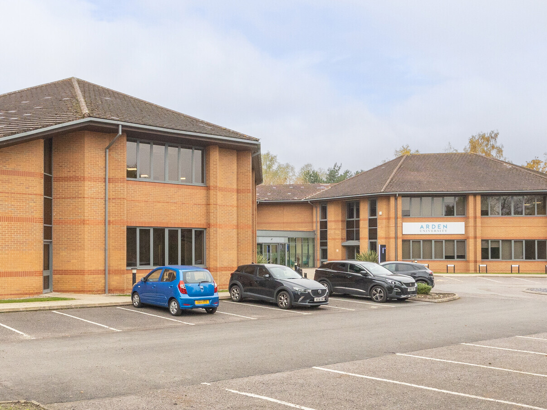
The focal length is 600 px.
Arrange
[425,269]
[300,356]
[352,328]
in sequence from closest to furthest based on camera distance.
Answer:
[300,356], [352,328], [425,269]

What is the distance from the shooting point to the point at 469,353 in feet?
38.8

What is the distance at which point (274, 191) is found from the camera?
2183 inches

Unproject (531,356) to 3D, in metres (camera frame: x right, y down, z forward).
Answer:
(4.86, 2.85, 11.62)

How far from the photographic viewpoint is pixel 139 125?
22.1 m

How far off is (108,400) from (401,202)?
3976cm

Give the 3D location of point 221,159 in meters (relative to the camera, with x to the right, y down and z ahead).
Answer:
(-2.28, -1.99, 25.94)

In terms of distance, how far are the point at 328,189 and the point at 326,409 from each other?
45.9 m

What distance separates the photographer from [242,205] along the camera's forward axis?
2715cm

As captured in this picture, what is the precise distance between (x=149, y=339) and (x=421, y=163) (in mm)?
40634

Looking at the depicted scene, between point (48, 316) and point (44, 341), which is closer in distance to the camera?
point (44, 341)

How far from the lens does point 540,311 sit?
66.7 ft

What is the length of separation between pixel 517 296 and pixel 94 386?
22.4 m

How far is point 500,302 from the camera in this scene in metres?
23.7

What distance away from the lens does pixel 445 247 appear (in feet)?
148

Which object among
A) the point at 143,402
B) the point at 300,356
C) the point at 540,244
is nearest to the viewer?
the point at 143,402

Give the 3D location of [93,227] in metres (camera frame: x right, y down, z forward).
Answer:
(-6.66, 0.83, 21.89)

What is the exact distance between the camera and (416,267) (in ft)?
99.2

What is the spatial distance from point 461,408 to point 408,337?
621 centimetres

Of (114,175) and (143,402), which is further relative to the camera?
(114,175)

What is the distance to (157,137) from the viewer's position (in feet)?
78.4

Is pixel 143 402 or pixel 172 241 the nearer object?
pixel 143 402

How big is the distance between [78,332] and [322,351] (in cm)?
602
